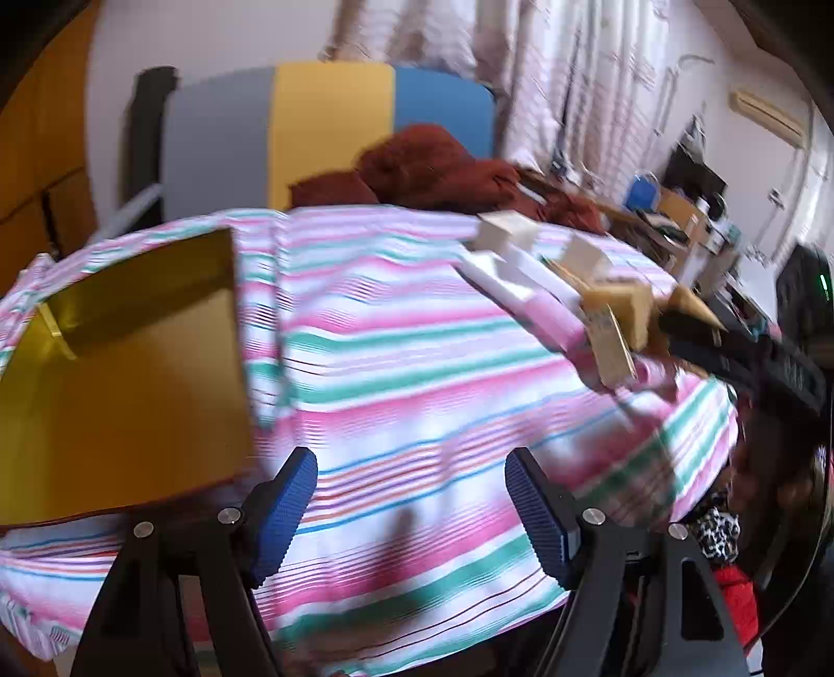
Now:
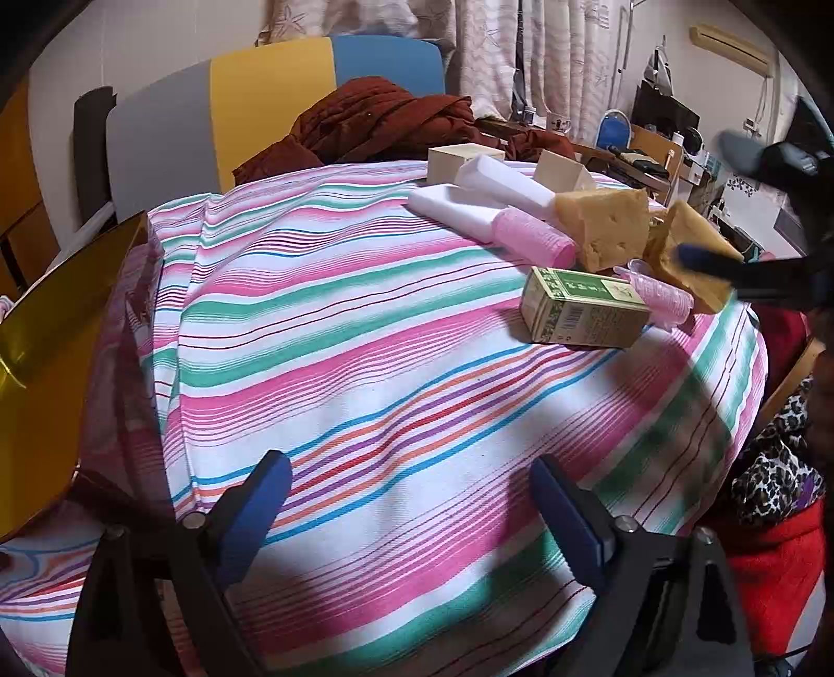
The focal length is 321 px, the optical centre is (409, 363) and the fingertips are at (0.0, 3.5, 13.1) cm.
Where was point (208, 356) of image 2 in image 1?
[311, 379]
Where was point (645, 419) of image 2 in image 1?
[613, 465]
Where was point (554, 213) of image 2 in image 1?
[574, 302]
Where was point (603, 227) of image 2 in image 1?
[610, 320]
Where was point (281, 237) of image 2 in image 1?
[356, 283]
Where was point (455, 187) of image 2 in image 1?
[498, 259]
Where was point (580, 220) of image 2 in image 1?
[593, 310]
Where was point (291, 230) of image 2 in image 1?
[363, 277]
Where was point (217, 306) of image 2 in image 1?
[313, 339]
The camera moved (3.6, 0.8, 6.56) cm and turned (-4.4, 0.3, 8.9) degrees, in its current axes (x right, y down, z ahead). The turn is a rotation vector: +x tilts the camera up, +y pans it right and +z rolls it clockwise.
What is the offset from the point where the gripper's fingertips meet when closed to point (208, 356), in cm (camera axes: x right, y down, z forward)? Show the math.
In image 1: (311, 379)
Lens distortion: too large to triangulate
Depth ≈ 13.6 cm
Right of the camera ≈ -9.9 cm
Down from the camera ≈ -0.3 cm
From the fingertips = (right, down, depth) − fingertips = (-9.9, -0.3, 13.6) − (0.0, 3.5, 13.1) = (-9.9, -3.8, 0.5) cm
Is that point where the fingertips would close? no
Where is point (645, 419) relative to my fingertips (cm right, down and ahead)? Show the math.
In image 1: (613, 465)
Lens distortion: too large to triangulate
Depth ≈ 13.0 cm
Right of the camera ≈ 12.0 cm
Down from the camera ≈ 2.9 cm
From the fingertips = (right, down, depth) − fingertips = (12.0, 2.9, 13.0) − (0.0, 3.5, 13.1) = (12.0, -0.6, -0.1) cm
Is that point where the fingertips would close? no
